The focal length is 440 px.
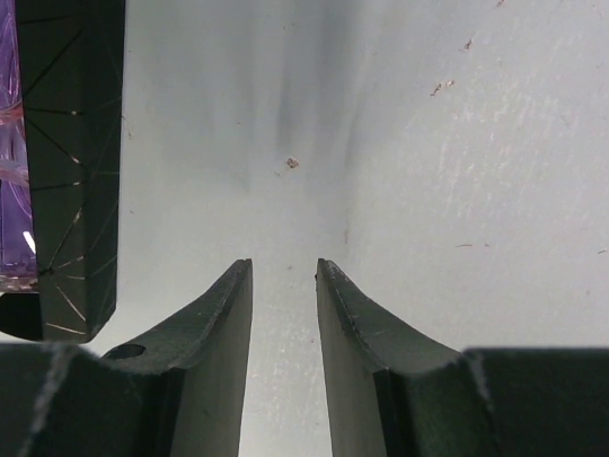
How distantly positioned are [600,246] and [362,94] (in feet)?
0.344

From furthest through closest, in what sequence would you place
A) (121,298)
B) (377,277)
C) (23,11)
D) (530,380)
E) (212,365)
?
(121,298)
(377,277)
(23,11)
(212,365)
(530,380)

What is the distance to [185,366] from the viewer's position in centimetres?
6.4

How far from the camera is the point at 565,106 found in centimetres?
14.5

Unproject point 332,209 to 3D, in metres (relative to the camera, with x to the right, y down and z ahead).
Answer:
(0.011, -0.008, 0.173)

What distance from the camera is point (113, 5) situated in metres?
0.132

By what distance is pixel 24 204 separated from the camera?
164 mm

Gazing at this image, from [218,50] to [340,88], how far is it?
44 millimetres

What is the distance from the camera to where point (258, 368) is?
0.718ft

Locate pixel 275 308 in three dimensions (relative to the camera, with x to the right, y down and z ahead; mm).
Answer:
(-13, 36, 200)

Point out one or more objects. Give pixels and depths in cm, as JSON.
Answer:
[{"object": "case", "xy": [73, 115], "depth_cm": 13.8}]

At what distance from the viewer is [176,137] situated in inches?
6.60

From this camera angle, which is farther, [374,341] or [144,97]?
[144,97]

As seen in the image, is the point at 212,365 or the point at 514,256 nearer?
the point at 212,365

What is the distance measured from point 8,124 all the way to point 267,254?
0.352ft

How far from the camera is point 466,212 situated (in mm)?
167

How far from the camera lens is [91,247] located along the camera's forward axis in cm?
16.6

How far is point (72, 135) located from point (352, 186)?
0.326 ft
